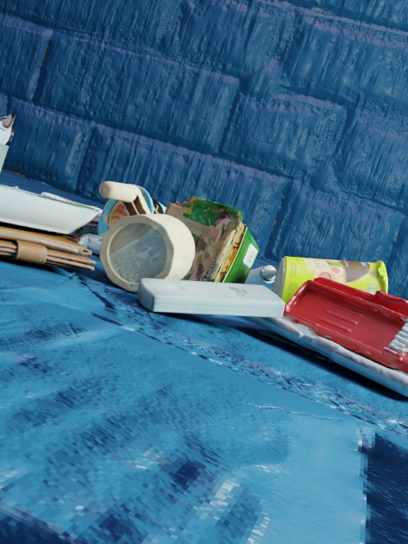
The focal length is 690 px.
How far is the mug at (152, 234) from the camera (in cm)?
74.3
